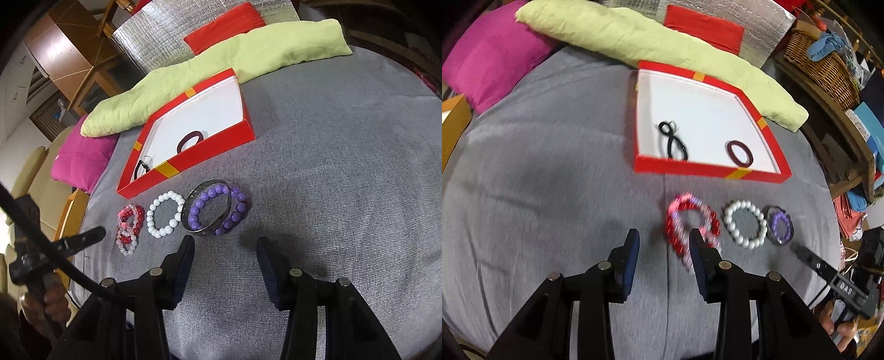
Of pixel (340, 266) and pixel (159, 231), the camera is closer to pixel (340, 266).
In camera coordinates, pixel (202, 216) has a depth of 17.3 centimeters.
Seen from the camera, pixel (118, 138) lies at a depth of 53.7 centimeters.
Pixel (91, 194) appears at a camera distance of 44.6 centimeters.
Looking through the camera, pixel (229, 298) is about 11.8 centimeters away.
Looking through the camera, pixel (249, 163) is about 18.0 centimeters away.
